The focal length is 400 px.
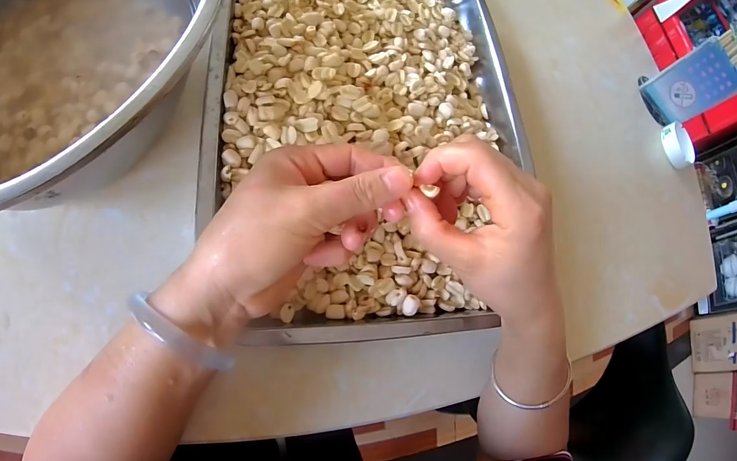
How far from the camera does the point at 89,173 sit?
0.244 metres

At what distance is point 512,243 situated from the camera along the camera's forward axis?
7.89 inches

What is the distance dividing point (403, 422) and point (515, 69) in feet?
3.010

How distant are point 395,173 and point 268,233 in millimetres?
73

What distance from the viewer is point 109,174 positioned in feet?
0.825

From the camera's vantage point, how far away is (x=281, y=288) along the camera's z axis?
210 millimetres

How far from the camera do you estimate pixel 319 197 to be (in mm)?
191

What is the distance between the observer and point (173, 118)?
27.0 centimetres

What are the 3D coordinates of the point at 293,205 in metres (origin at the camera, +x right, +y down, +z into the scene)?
(-0.035, -0.012, 0.187)

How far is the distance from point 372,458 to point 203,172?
39.21 inches

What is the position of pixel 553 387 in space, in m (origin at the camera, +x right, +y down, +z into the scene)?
(0.148, 0.121, 0.272)

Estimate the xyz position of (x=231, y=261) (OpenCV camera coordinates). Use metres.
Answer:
(-0.065, 0.015, 0.181)

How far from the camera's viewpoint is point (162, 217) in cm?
27.2

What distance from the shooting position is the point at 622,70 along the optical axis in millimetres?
548

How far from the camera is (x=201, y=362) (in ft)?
0.635

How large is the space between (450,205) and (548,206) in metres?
0.062
